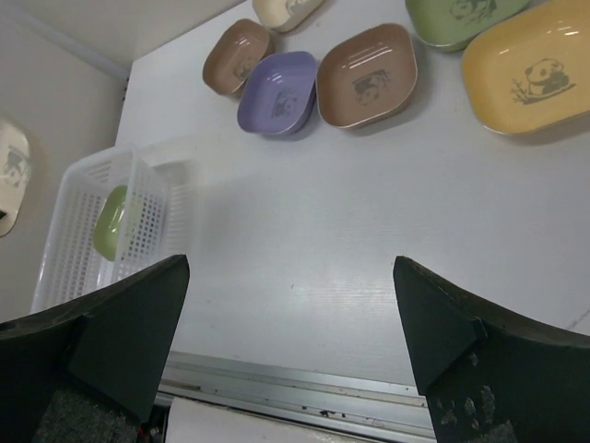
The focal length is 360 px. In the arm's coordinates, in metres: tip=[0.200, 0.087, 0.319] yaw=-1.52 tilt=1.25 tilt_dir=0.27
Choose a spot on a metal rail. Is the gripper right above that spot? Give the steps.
Metal rail: at (295, 393)
Going straight down, the gripper lands at: (453, 310)
Gap right in the image ≈ -0.207 m
Gap up in the image ≈ -0.098 m
Image right, in the arm's axes = (cos(yaw), sin(yaw)) = (cos(-1.52), sin(-1.52)) = (0.051, -0.999)
Image up, in the arm's axes = (-sin(yaw), cos(yaw)) = (0.999, 0.051)
Move = gap right × image right + gap up × image up = -0.207 × (0.051, -0.999) + (-0.098) × (0.999, 0.051) = (-0.108, 0.202) m
Target = tip + move = (0.200, 0.087) + (-0.108, 0.202) = (0.092, 0.289) m
Distance to move = √((-0.108)² + 0.202²) = 0.229 m
Lined up (within 0.02 m)? 0.229 ≥ 0.02, so no
